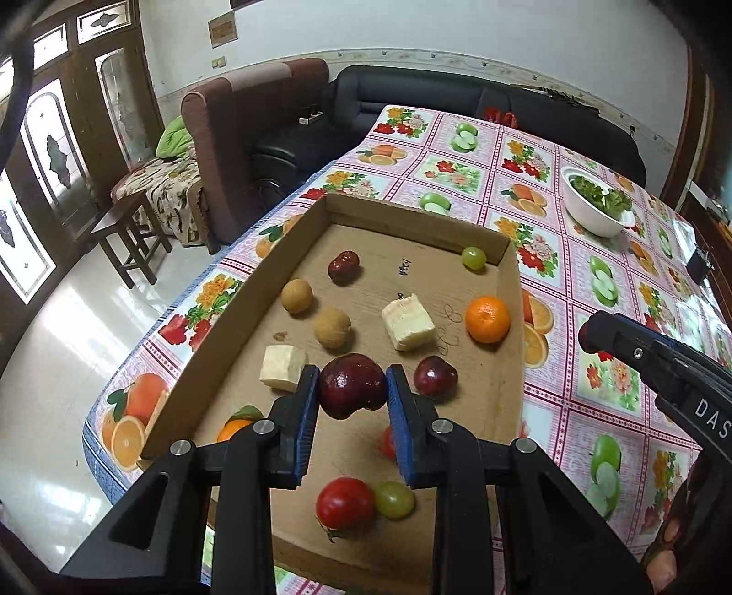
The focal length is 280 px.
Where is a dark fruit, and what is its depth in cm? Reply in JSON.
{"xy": [351, 386], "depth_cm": 10.4}
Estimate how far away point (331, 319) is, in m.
0.199
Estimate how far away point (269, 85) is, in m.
1.048
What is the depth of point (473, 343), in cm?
20.9
